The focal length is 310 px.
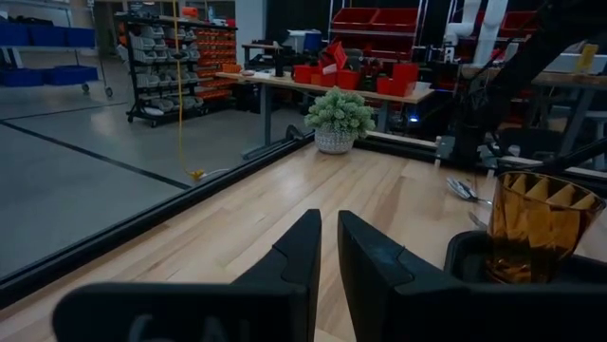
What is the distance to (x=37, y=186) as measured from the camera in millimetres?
2300

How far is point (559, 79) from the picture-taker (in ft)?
5.339

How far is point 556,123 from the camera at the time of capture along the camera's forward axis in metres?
2.687

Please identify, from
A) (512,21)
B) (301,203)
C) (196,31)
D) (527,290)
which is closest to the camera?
(527,290)

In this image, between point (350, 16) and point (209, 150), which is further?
point (350, 16)

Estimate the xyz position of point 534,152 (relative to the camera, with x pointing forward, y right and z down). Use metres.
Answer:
(2.088, 1.572, -0.146)

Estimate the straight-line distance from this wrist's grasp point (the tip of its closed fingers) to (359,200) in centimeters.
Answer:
42.2

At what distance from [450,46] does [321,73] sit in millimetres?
1085

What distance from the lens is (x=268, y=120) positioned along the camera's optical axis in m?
3.359

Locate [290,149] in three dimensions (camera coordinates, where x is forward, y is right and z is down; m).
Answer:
(0.730, -0.035, -0.057)

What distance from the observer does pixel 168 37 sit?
372.2cm

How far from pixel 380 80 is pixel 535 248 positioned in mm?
2120

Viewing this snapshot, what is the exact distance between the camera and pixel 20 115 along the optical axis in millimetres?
3990

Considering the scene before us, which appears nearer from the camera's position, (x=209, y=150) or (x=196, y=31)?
(x=209, y=150)

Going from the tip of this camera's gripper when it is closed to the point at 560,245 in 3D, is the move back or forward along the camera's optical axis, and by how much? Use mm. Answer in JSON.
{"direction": "forward", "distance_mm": 176}

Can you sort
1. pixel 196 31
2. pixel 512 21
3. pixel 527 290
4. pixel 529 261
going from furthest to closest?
pixel 196 31 → pixel 512 21 → pixel 529 261 → pixel 527 290

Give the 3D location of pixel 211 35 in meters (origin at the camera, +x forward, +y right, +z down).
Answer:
(4.324, -1.340, -1.954)

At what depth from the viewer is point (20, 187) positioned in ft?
7.457

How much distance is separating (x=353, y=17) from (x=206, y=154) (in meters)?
2.780

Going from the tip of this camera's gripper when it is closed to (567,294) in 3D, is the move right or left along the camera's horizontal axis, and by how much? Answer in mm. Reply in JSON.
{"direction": "right", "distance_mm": 21}

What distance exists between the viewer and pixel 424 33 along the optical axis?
13.226 ft

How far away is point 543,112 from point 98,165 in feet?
13.249

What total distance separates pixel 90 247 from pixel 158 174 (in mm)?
2440

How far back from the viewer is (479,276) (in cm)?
34.8

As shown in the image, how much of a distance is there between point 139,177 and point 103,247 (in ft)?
7.980

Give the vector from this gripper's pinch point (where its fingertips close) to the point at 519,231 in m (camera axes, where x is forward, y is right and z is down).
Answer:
(0.195, 0.204, 0.039)
